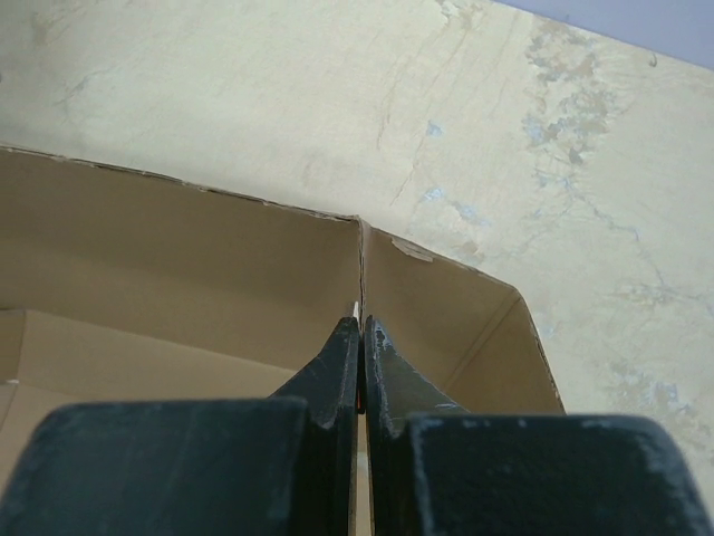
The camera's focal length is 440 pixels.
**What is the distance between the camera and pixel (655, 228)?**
about 45.4 cm

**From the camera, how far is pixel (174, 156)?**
about 39.8 cm

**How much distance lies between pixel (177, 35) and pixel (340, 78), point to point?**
about 16.3 cm

